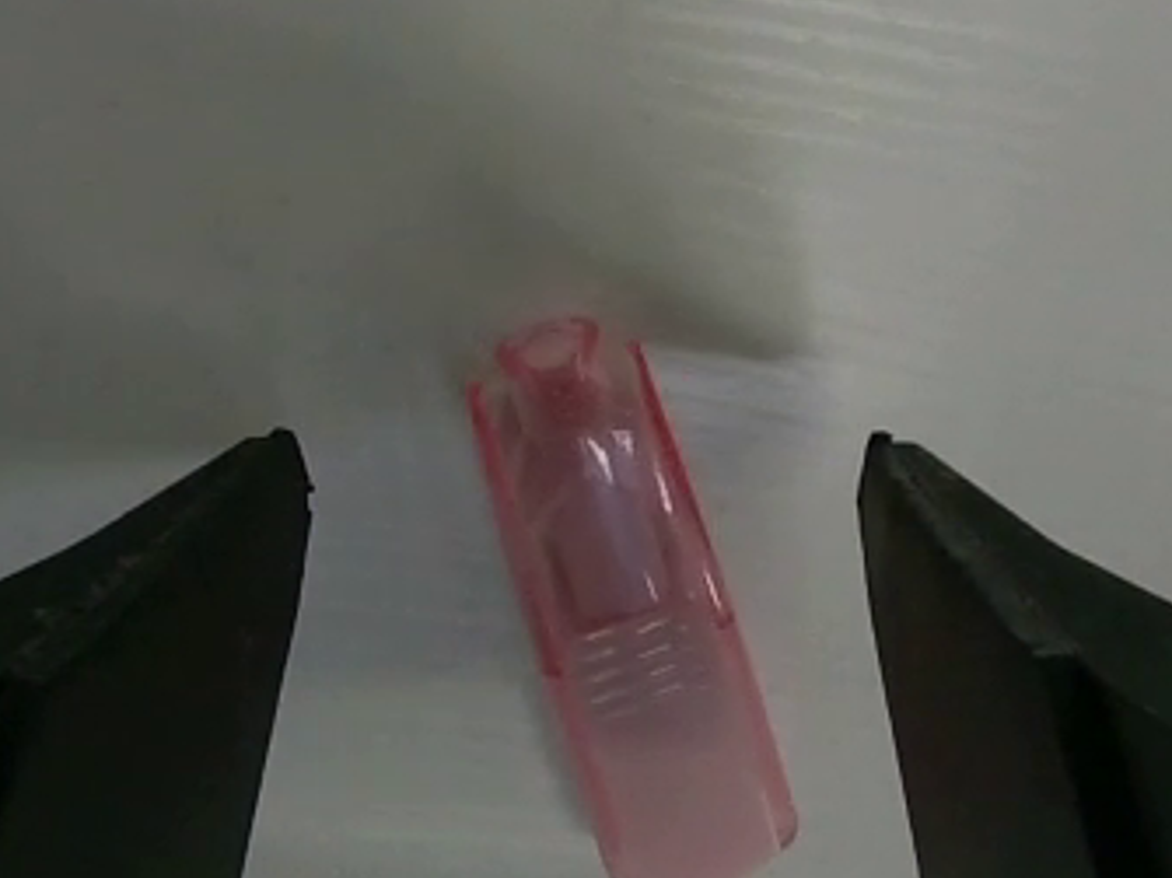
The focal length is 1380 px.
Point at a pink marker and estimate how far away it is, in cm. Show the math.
Position in the image: (606, 540)
Endpoints: (534, 636), (717, 576)
Size in the image = √((717 − 534)² + (636 − 576)²) = 193 px
Physical size ≈ 2.4 cm
Depth = focal length × physical size ÷ size in the image = 1380 × 2.4 ÷ 193 = 17.2 cm
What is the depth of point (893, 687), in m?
0.134
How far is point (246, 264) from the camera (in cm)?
14.7
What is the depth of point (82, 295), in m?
0.145
